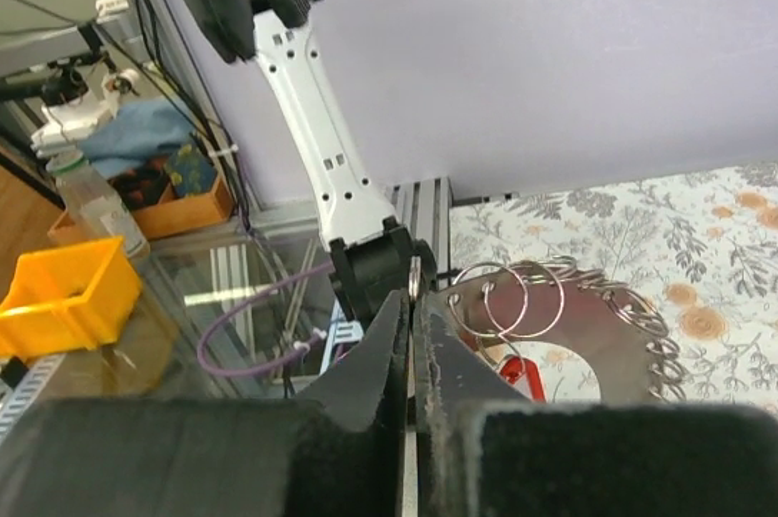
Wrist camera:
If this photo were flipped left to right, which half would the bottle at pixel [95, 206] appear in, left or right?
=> right
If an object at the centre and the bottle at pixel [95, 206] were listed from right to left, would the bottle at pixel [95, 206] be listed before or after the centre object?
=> after
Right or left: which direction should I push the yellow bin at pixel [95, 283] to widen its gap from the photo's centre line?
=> left
